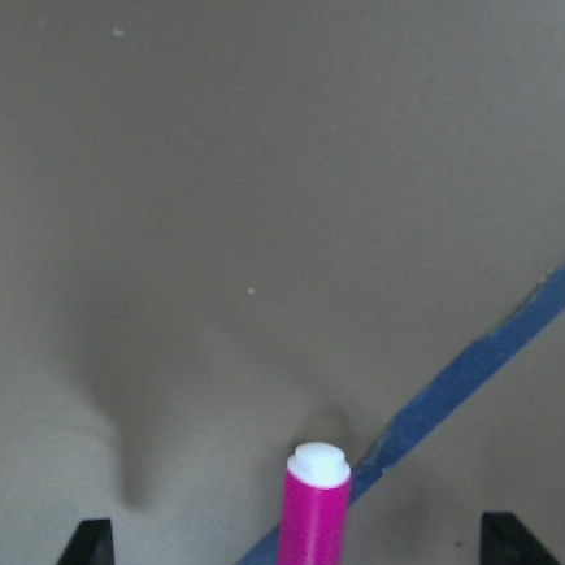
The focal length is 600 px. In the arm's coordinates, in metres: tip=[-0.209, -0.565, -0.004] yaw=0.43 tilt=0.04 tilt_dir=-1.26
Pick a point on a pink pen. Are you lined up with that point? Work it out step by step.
Pink pen: at (309, 539)
Spot straight below the gripper: (292, 529)
Gap right in the picture ≈ 0.003 m
Gap up in the picture ≈ 0.006 m
Picture right, in the arm's axes = (cos(yaw), sin(yaw)) = (cos(0.43), sin(0.43)) = (0.909, 0.417)
Picture up, in the arm's axes = (-sin(yaw), cos(yaw)) = (-0.417, 0.909)
Move = gap right * picture right + gap up * picture up = 0.003 * (0.909, 0.417) + 0.006 * (-0.417, 0.909) = (0.000, 0.007) m
Target = tip + move = (-0.209, -0.565) + (0.000, 0.007) = (-0.209, -0.558) m
Distance to move = sqrt(0.000^2 + 0.007^2) = 0.007 m
Lined up (within 0.02 m)? 0.007 < 0.02, so yes
